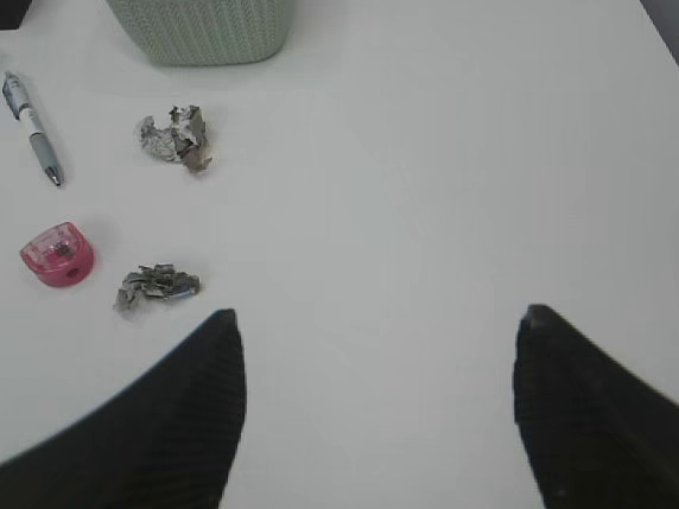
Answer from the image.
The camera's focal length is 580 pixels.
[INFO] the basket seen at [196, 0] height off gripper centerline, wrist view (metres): up by 0.029
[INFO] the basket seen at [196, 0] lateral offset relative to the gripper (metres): left by 0.128
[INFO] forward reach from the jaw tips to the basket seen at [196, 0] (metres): 0.366
